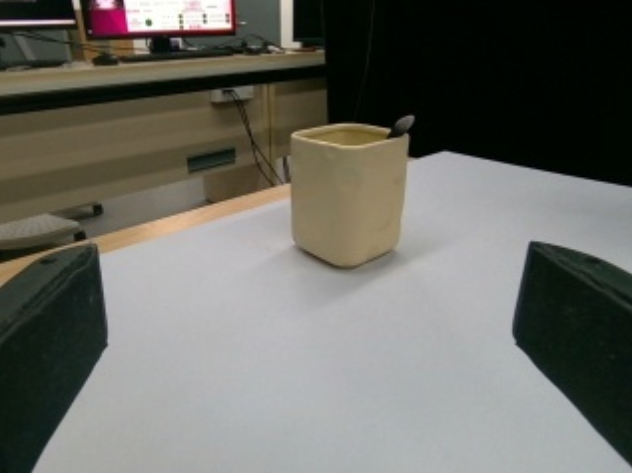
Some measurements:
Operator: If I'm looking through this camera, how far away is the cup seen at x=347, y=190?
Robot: I'd estimate 13 in.
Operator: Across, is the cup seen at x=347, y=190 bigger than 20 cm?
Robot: No.
